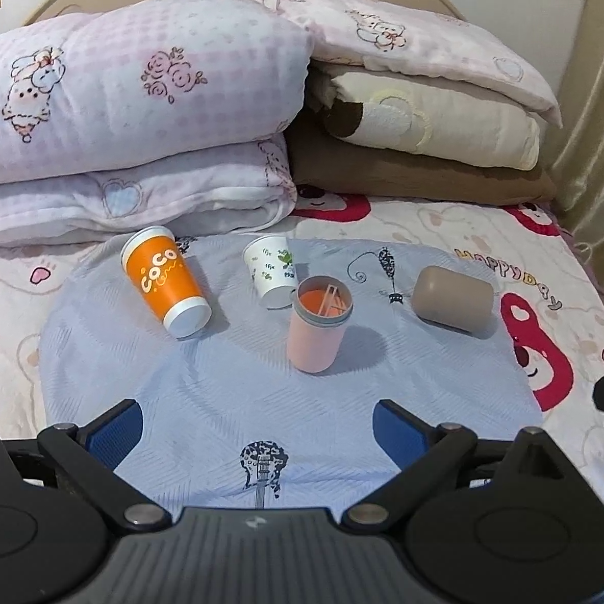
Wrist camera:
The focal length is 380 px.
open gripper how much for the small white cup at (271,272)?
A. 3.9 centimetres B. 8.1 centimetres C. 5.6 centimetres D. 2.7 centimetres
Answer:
C
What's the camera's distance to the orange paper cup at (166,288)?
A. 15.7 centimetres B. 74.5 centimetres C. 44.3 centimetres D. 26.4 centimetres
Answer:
C
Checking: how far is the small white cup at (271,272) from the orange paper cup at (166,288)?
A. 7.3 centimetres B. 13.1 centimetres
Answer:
B
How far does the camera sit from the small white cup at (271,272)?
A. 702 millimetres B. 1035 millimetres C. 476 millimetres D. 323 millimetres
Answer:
C
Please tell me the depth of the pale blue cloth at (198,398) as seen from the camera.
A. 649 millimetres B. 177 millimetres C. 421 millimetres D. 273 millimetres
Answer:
C
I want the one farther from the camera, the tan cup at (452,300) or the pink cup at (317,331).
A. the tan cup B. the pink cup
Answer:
A
